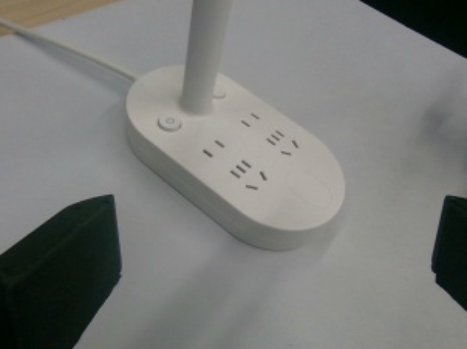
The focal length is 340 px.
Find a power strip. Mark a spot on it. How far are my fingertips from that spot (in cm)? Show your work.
Where the fingertips would meet: at (274, 204), depth ≈ 11.2 cm
Power strip: at (254, 170), depth ≈ 22.9 cm
Forward = object depth − fingertip depth = 22.9 − 11.2 = 11.7 cm
Right of the fingertips ≈ -0.3 cm
Down from the fingertips ≈ -1.6 cm
Total distance = √(forward² + right² + down²) = √(11.7² + (-0.3)² + (-1.6)²) = 11.8 cm
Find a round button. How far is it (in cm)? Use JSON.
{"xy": [170, 122], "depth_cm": 23.5}
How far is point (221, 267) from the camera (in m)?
0.21
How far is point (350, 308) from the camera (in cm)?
21.9
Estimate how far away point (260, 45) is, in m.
0.38
